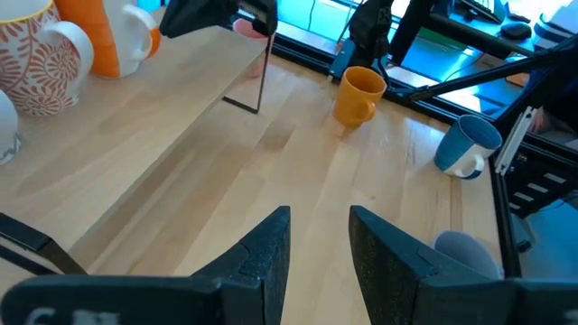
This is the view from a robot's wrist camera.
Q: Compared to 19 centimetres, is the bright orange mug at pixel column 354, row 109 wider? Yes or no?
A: No
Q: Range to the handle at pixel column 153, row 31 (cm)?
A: Roughly 32.9 centimetres
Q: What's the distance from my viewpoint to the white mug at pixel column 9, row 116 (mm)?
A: Roughly 226 millimetres
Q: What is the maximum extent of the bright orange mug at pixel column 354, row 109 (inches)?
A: Roughly 5.0 inches
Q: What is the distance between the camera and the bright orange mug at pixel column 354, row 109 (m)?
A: Roughly 0.595 metres
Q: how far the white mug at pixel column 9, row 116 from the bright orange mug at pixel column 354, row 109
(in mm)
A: Roughly 513 millimetres
